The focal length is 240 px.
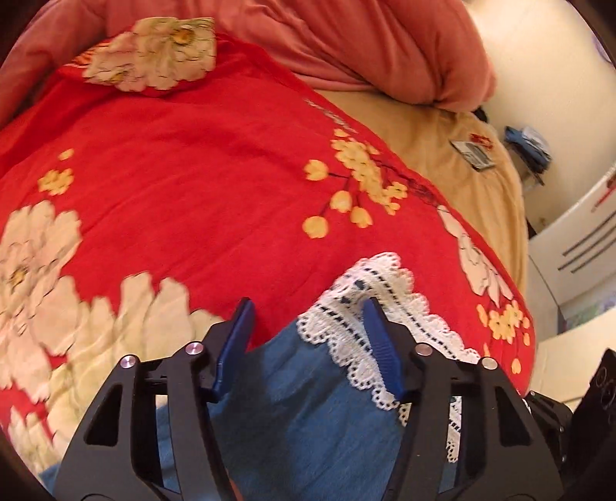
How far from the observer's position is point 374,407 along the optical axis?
0.096 m

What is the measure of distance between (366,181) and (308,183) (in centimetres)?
5.3

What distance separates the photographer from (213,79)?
20.4 cm

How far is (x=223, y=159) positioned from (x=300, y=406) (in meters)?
0.170

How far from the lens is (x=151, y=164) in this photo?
148 millimetres

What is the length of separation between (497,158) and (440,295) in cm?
50.4

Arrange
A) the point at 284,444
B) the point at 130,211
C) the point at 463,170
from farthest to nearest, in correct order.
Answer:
the point at 463,170 → the point at 130,211 → the point at 284,444

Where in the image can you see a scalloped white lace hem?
(385, 308)

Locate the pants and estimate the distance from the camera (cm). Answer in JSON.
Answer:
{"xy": [308, 416], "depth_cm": 9.1}

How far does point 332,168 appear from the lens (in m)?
0.178

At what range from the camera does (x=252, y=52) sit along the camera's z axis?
0.734 feet

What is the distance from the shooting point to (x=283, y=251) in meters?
0.144

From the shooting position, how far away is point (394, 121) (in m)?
0.293

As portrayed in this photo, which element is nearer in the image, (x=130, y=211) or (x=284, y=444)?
(x=284, y=444)

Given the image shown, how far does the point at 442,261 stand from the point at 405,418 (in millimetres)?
121

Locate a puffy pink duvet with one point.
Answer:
(366, 42)

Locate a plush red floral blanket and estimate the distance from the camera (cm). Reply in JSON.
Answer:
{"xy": [200, 162], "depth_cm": 15.9}

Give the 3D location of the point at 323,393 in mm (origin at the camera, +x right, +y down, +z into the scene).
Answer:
(8, 70, 98)

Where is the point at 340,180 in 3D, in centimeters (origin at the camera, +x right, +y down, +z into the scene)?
(2.5, -5.0, 17.4)

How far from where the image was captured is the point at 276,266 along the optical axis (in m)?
0.138

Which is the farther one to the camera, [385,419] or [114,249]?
[114,249]
